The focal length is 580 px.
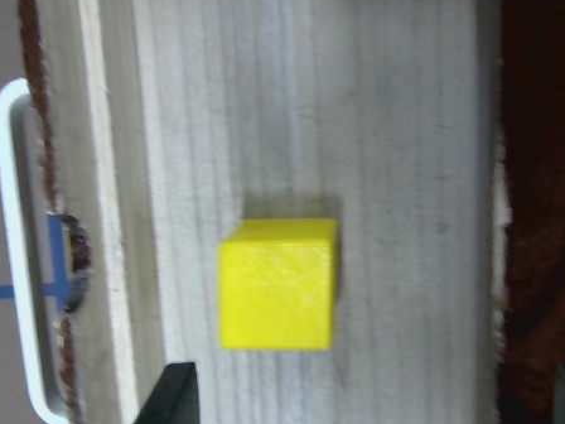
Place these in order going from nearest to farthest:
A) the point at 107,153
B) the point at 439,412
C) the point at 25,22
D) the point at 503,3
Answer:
the point at 503,3, the point at 25,22, the point at 107,153, the point at 439,412

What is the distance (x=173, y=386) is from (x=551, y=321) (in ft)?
0.479

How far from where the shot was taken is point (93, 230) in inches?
9.90

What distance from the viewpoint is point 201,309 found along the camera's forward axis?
30.3cm

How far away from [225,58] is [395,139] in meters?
0.091

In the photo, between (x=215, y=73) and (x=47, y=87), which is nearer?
(x=47, y=87)

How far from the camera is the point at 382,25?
26.9 cm

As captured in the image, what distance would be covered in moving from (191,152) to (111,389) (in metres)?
0.114

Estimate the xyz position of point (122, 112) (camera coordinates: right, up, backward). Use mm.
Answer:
(-72, 45, -267)

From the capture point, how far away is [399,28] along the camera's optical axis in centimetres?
26.9

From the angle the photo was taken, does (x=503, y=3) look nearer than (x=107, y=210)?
Yes

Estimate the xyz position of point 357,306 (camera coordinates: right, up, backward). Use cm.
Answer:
(3.8, -4.7, -29.5)

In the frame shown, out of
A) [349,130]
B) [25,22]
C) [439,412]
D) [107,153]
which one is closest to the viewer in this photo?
[25,22]

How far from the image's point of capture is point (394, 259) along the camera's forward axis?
0.289 meters

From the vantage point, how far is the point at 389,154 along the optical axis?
280mm

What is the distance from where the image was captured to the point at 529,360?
21.6 centimetres

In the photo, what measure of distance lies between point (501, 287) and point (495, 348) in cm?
2.4

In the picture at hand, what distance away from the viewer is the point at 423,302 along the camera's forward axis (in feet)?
0.958

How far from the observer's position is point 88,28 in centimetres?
24.5

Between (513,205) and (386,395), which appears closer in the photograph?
(513,205)

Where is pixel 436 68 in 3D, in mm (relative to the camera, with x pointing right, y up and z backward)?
(73, 68, -270)

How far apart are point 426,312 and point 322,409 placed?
0.245ft

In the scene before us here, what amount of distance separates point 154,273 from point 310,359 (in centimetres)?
9.0
